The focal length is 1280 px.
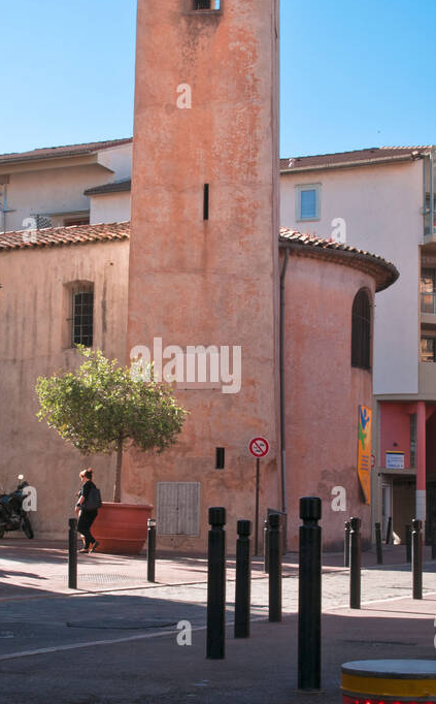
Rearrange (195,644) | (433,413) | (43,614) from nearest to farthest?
(195,644), (43,614), (433,413)

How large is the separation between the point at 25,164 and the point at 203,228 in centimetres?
1964

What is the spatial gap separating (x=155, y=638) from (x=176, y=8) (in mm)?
29453

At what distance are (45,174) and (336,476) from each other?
21.7 metres

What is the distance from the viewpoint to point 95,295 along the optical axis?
128 ft

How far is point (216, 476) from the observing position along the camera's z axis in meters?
35.2

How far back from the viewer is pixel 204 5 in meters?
38.5

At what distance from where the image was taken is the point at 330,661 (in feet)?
31.6

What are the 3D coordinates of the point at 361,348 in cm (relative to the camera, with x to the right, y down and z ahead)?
(460, -11, 4146)

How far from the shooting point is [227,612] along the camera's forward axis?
46.8 feet

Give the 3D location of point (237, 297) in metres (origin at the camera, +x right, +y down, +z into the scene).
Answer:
(0.54, -1.50, 35.95)

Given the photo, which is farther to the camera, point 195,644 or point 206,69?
point 206,69

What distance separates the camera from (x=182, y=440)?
3547 cm

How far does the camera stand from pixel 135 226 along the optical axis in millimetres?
37075

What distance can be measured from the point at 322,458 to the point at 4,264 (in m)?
11.6

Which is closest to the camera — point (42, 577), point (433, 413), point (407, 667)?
point (407, 667)

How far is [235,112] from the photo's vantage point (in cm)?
3680

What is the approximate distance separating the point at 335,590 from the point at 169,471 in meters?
17.6

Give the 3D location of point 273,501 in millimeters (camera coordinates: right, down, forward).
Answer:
(1540, 4124, 35423)

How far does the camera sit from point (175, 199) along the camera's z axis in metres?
36.8

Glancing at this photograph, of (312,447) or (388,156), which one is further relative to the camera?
(388,156)

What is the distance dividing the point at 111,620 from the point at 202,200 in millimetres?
24861
